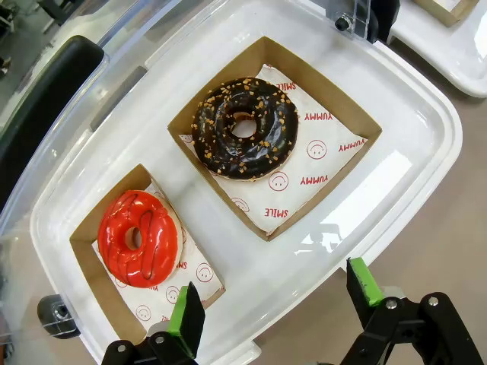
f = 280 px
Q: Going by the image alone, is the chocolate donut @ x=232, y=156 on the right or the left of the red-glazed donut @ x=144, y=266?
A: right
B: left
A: A: right
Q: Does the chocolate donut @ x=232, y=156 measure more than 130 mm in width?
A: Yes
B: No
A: B: No
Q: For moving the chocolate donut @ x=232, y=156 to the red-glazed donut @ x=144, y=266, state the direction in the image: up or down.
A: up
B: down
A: B: down
